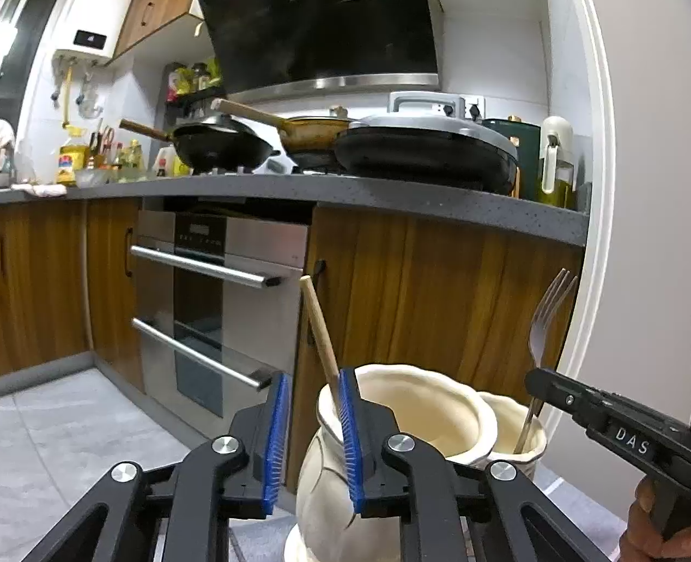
1. 300 millimetres: is the cream jar at pixel (x=324, y=503) farther than that from the camera?
no
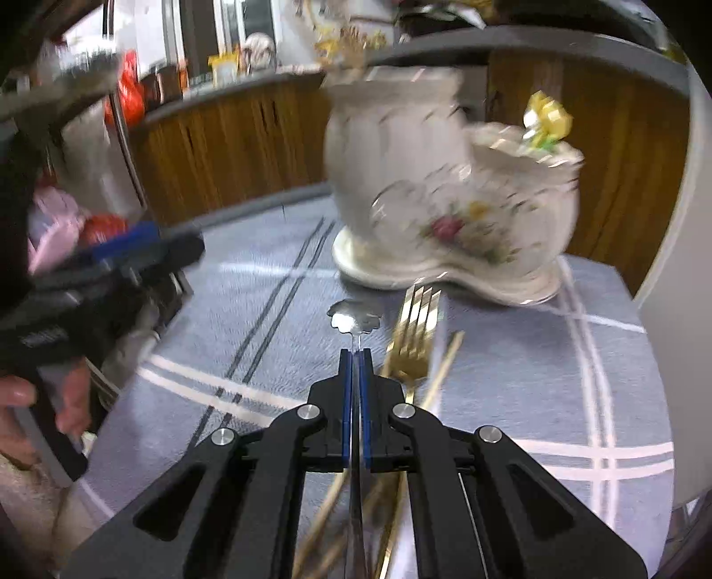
2. 60 millimetres: is the silver spoon at pixel (x=355, y=316) farther than that from the camera?
yes
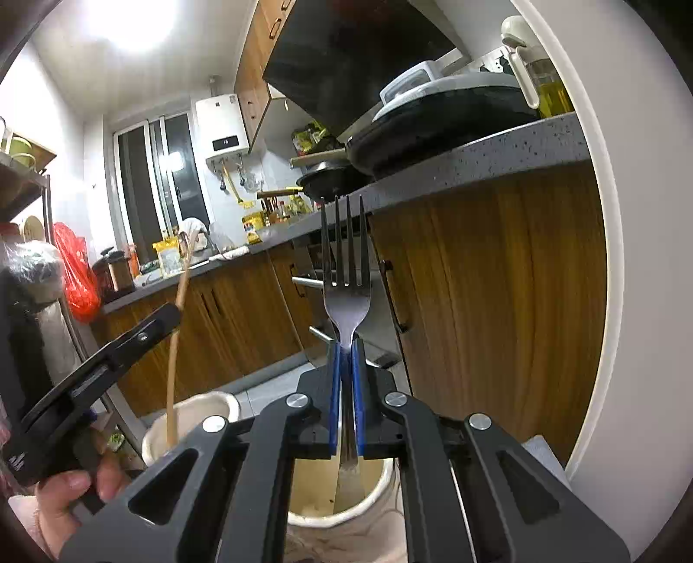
3. 100 millimetres: is the steel fork at pixel (x=347, y=305) farther than that from the camera?
yes
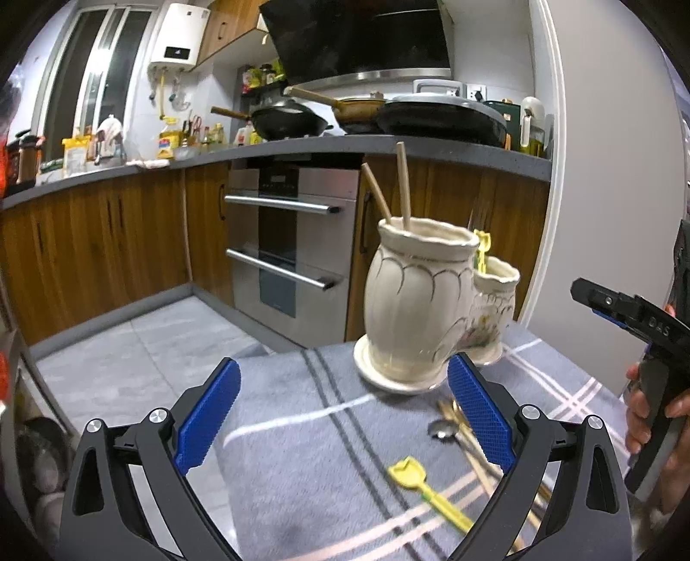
4. 100 millimetres: is the small silver spoon at pixel (x=442, y=430) farther than that from the camera?
yes
